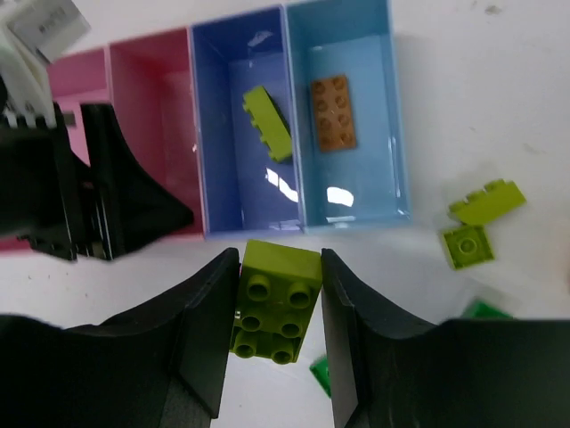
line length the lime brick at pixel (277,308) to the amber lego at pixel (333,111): 212mm
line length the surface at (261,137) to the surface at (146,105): 117mm
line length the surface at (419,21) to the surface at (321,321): 276mm
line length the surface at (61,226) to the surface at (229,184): 132mm
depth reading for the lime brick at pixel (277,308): 132mm
